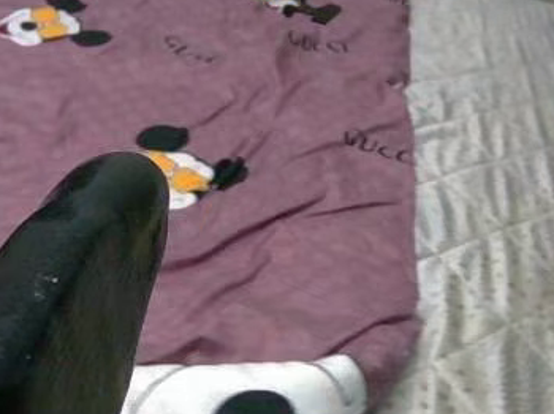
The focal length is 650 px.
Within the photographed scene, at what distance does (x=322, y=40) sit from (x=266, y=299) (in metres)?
0.502

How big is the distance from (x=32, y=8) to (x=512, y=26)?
31.87 inches

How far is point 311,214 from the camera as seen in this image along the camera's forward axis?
636 millimetres

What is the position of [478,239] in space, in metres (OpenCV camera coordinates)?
(0.210, 0.034, 0.662)

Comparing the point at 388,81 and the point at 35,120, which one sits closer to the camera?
the point at 35,120

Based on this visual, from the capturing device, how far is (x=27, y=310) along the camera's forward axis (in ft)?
0.211

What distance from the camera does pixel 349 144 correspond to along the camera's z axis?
72.8 cm

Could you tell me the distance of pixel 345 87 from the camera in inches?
32.09

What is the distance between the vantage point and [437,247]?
25.35 inches

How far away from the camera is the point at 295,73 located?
0.827 metres

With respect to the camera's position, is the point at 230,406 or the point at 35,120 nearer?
the point at 230,406

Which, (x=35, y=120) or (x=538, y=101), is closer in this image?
(x=35, y=120)

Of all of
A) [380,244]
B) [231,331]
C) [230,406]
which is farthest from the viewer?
[380,244]

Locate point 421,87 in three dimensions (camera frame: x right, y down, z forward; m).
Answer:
(0.205, -0.169, 0.893)

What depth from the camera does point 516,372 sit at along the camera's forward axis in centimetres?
53.9

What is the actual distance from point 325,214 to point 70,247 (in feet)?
1.871

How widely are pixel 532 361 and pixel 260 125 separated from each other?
1.251 feet

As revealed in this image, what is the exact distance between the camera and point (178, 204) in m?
0.623

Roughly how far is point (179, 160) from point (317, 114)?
182 millimetres

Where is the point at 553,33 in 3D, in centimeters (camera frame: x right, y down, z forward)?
(51.4, -32.2, 114.3)

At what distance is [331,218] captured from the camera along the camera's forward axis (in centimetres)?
63.3

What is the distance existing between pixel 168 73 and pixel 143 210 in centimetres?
73.3

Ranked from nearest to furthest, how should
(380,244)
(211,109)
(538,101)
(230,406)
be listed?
(230,406), (380,244), (211,109), (538,101)
